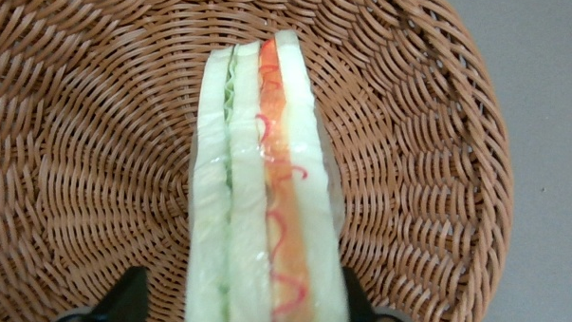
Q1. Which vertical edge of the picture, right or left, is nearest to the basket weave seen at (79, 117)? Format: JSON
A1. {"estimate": "left"}

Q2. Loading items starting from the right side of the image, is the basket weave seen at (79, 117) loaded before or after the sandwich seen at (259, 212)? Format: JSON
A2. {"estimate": "after"}

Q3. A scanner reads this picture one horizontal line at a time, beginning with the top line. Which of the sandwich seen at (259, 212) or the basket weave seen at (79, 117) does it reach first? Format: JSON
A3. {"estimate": "the basket weave"}

